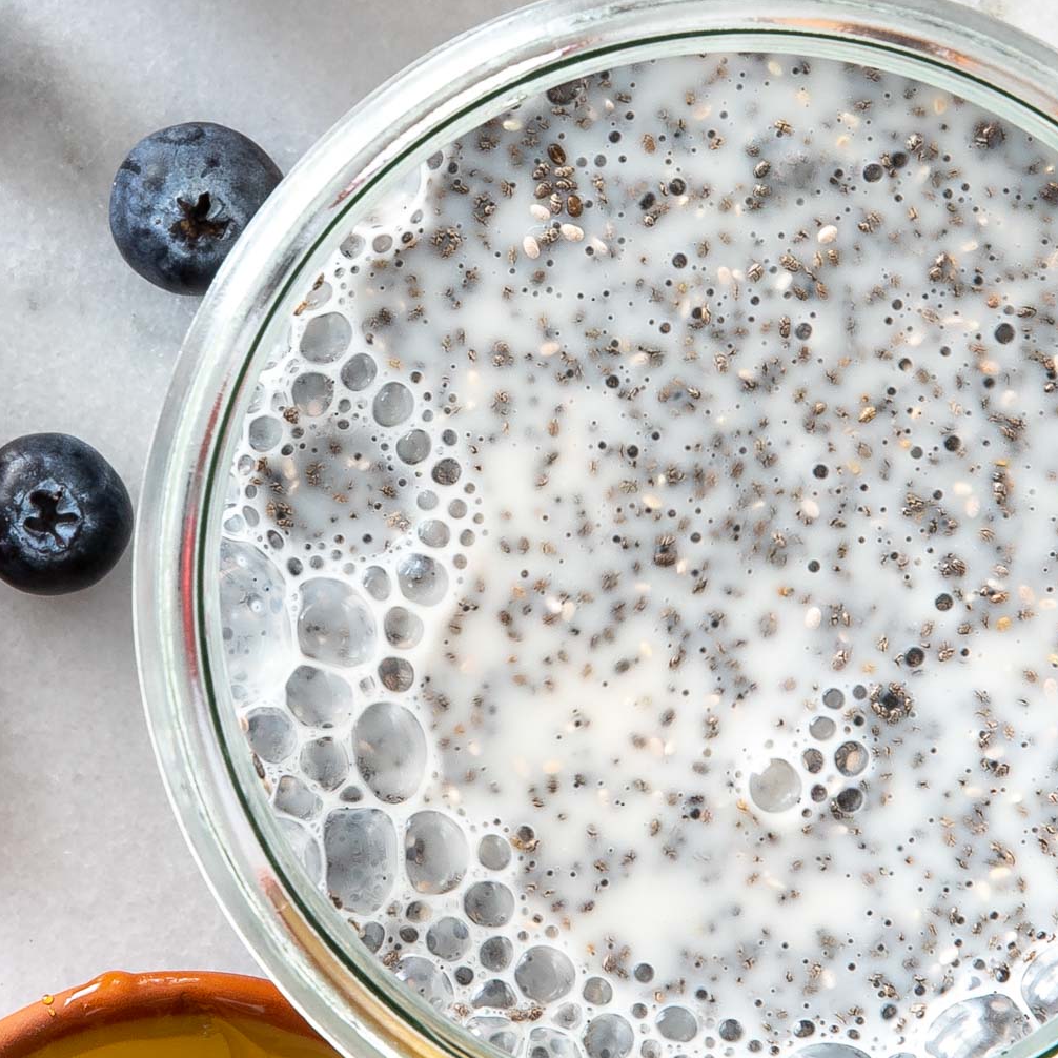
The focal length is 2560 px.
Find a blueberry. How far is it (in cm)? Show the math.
Location: (188, 201)
Edge pixels: (135, 271), (237, 134)
Size in the image = sqrt((237 - 135)^2 + (271 - 134)^2) = 171 px
Actual size: about 1.5 cm
Depth = focal length * actual size / size in the image = 2560 * 1.5 / 171 = 22.5 cm
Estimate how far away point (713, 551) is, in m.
0.22
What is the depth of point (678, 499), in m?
0.22
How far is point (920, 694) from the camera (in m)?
0.22
